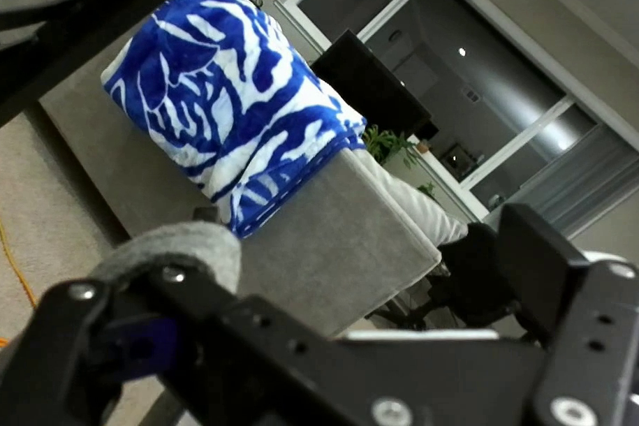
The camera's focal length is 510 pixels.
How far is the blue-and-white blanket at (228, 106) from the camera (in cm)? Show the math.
Actual size: about 41.4 cm
Edges: (171, 158), (292, 48)
Apparent size = sqrt((292 - 171)^2 + (158 - 48)^2) = 164 px
Depth = focal length * actual size / apparent size = 510 * 41.4 / 164 = 128.7 cm
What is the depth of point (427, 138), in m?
4.222
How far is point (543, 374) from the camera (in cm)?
7.9
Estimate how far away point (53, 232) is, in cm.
146.4
